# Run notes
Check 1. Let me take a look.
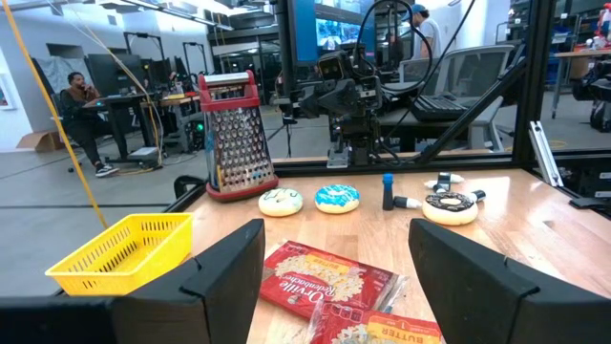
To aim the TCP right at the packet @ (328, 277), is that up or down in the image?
down
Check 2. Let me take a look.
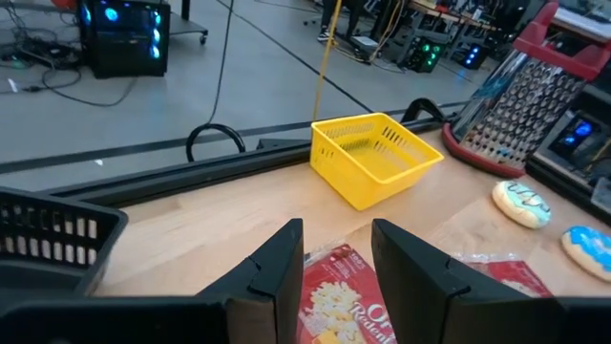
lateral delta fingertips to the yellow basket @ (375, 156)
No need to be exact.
right 0.09 meters
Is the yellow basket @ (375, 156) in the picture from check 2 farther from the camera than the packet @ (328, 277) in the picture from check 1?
yes
